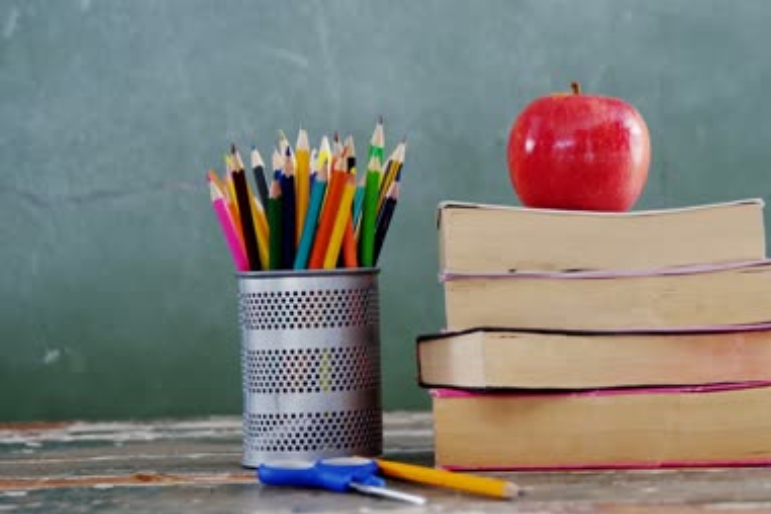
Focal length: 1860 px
From the image, the width of the perforated metal cup is estimated at 2.9 inches.
The colored pencil at pixel 450,480 is roughly 0.3 inches across.
The distance from the perforated metal cup at pixel 310,365 to the red apple at pixel 579,152 is 7.3 inches.
